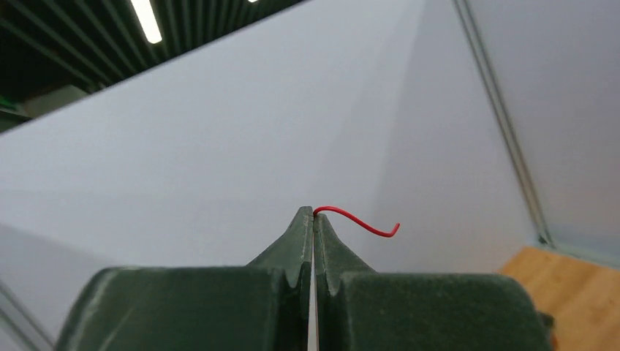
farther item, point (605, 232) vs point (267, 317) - Point (605, 232).
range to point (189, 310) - 3.2 cm.
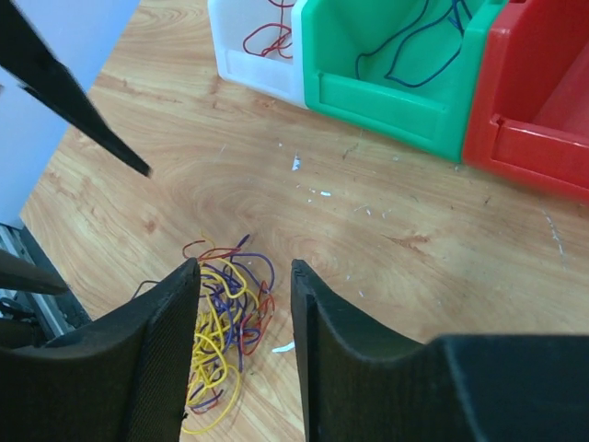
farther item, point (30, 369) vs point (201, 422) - Point (201, 422).
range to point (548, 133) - 18.1 cm.
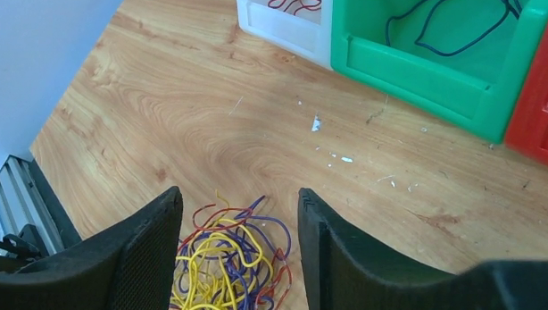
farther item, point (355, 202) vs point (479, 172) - Point (355, 202).
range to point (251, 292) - 25.5 cm.
